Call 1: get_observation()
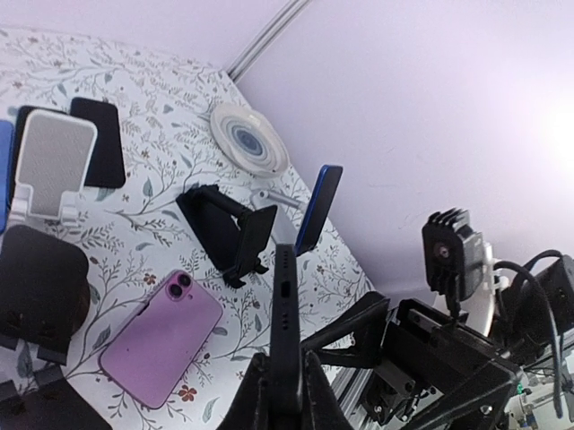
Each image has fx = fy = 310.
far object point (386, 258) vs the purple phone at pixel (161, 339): Point (386, 258).
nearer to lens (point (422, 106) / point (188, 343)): Point (188, 343).
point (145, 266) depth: 11.7 inches.
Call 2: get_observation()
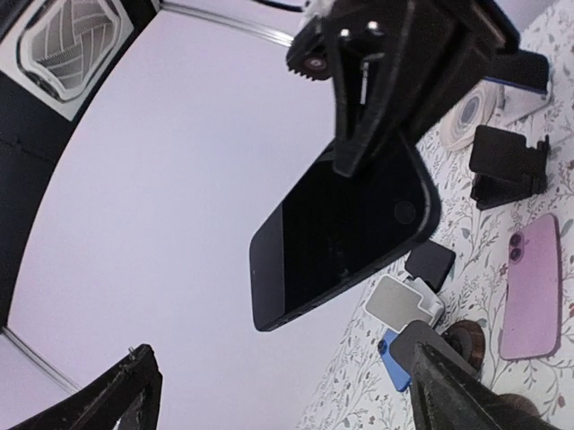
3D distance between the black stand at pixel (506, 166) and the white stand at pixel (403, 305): 8.7 inches.
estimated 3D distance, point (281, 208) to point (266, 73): 29.1 inches.
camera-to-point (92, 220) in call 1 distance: 10.9 inches.
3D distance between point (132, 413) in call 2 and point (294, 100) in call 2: 32.2 inches.
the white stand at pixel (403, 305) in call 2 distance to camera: 14.8 inches.
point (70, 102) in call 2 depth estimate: 76.2 inches.
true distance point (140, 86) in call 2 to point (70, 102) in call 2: 70.4 inches.
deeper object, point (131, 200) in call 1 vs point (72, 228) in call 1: Point (131, 200) in call 1.
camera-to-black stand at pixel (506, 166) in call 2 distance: 11.2 inches.
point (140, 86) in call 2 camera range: 31.4 inches.
